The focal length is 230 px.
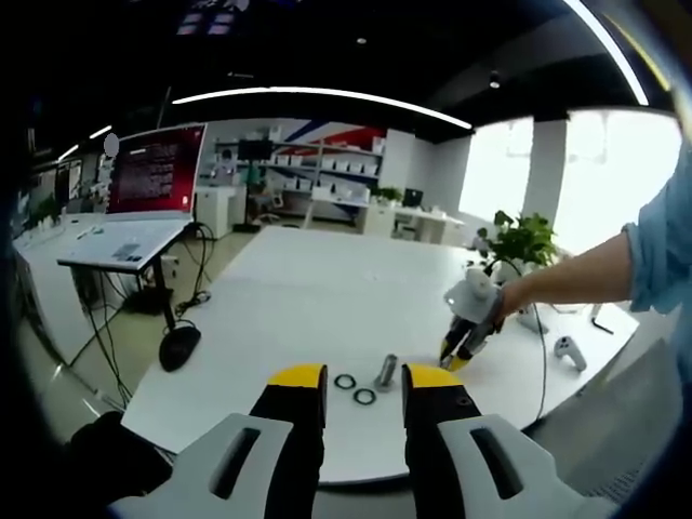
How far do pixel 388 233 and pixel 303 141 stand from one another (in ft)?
12.143

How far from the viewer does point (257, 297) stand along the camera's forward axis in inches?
20.23

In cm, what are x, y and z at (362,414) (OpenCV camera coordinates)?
(0.2, 21.4, 27.5)

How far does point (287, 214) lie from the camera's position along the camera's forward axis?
16.238 ft

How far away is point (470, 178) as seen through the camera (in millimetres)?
3937

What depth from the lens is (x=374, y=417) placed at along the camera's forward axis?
27.2 cm

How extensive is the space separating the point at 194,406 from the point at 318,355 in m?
0.235

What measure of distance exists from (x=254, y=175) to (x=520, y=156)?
436.8 cm

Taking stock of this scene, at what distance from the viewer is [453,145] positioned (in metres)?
4.629

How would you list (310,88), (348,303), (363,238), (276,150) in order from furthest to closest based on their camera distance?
(276,150)
(310,88)
(363,238)
(348,303)

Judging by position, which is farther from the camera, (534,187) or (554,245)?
(534,187)

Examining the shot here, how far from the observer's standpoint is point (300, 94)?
4351 mm

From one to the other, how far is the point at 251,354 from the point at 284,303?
0.603ft

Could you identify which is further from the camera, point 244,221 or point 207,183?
point 207,183

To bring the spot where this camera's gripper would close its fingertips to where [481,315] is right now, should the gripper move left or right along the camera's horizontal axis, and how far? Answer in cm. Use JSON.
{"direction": "right", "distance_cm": 18.1}

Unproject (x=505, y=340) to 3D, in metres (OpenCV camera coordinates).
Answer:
(0.372, 0.196, 0.483)

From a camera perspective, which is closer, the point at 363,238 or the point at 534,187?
the point at 363,238

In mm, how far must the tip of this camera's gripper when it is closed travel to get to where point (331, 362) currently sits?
276

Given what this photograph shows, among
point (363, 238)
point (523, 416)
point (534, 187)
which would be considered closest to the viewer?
point (523, 416)

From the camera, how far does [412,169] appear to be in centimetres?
556.9

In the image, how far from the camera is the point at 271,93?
4091 millimetres

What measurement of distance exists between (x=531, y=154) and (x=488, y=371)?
3.339m

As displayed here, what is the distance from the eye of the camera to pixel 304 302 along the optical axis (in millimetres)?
536

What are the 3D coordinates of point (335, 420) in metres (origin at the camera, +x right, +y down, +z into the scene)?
(-0.035, 0.214, 0.260)

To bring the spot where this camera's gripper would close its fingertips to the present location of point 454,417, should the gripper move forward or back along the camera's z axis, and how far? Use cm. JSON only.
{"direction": "back", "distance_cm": 6.1}

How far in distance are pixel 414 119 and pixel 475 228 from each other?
3.459 metres

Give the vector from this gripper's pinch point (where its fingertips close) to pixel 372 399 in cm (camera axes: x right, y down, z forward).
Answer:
(2.0, 15.5, 18.0)
